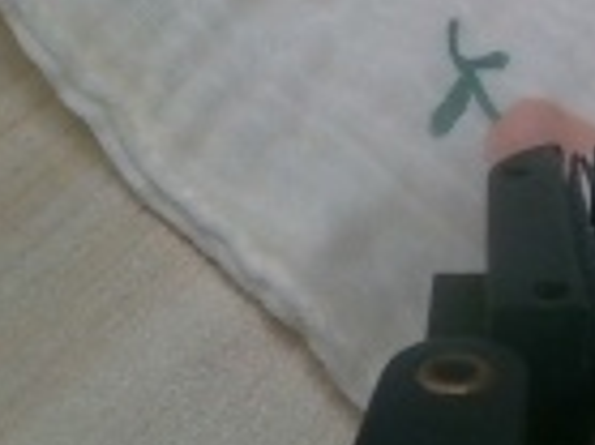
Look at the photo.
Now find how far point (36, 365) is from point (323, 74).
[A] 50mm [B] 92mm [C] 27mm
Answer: A
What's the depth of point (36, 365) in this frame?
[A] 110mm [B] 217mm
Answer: A
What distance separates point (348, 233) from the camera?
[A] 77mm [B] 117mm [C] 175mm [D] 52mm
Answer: B
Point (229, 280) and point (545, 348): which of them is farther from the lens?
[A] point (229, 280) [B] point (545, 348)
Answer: A
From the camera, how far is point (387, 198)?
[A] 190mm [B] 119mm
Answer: B
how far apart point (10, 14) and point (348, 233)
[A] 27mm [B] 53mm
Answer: B
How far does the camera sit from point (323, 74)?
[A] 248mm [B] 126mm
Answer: B
